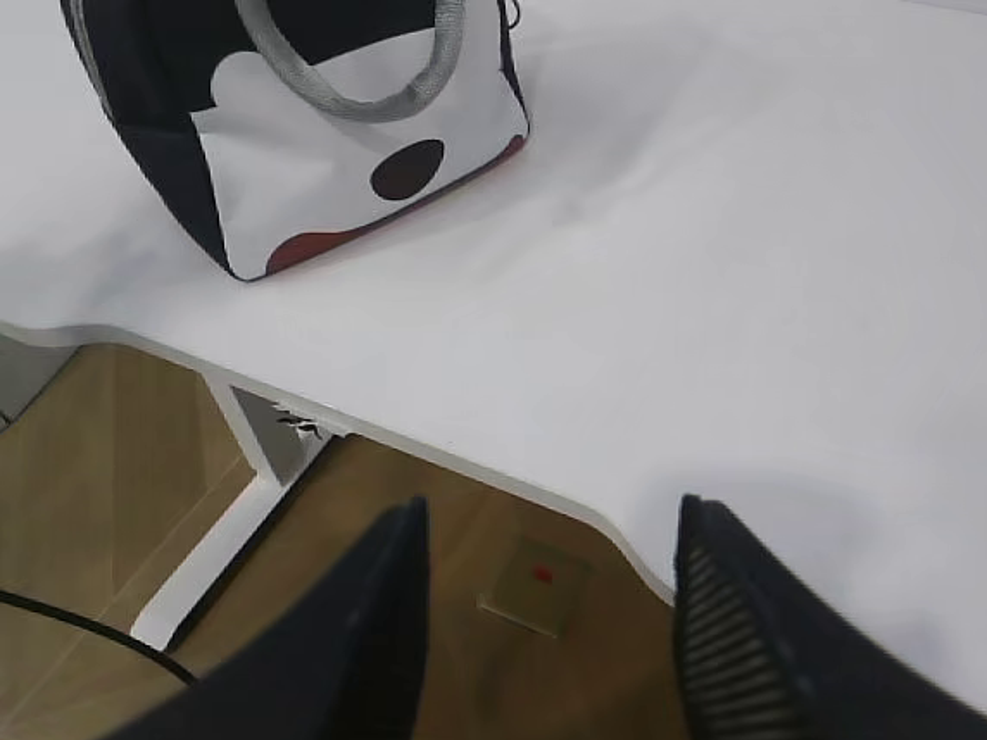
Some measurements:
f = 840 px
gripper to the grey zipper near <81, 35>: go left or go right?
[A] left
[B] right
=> A
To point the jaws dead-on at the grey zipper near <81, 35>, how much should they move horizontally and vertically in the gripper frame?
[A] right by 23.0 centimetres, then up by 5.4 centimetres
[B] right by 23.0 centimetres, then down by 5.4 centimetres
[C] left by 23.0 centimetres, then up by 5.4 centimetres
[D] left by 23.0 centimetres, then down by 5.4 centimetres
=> C
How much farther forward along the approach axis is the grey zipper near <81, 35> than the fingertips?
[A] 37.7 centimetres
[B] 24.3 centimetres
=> A
